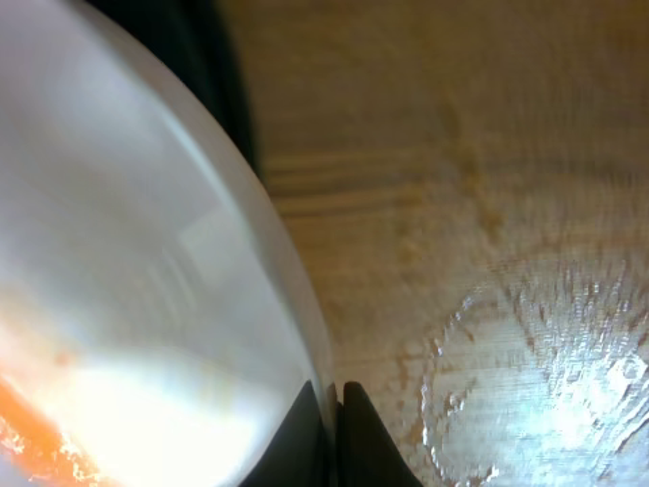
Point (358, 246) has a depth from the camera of 20.1 cm.
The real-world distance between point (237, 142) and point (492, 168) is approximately 11.4 cm.
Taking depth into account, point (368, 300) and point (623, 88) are 14.4 cm apart.
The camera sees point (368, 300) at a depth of 20.4 cm.
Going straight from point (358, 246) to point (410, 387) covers 7.2 cm.
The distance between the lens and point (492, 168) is 19.2 cm.
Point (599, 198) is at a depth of 19.1 cm.
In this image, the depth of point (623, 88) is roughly 18.4 cm.
